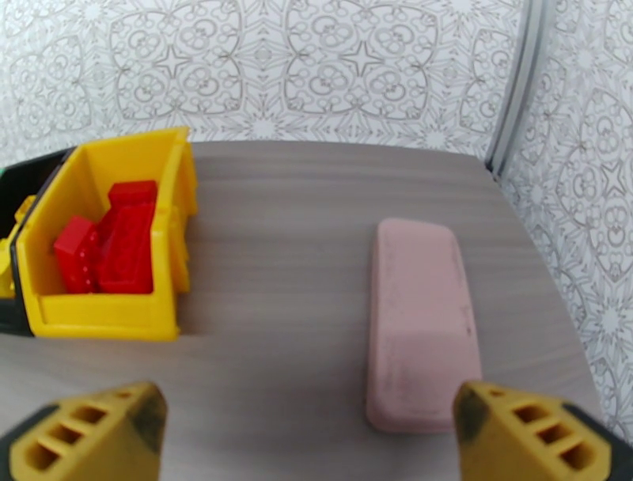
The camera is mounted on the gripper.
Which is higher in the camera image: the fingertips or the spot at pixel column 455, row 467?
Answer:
The fingertips are higher in the camera image.
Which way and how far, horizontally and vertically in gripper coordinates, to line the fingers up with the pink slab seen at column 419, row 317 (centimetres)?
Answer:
It's 6.3cm right and 4.5cm down.
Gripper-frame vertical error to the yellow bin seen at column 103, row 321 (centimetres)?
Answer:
Shift 3.5cm down.
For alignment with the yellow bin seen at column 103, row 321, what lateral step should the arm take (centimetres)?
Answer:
Best guess: 13.3cm left.
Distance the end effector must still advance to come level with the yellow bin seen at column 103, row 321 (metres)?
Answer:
About 0.070m, forward only.
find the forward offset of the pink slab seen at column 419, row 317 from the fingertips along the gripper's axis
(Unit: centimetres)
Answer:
9.5cm ahead.
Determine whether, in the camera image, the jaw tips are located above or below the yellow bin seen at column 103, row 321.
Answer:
In the camera image, the jaw tips are below the yellow bin seen at column 103, row 321.
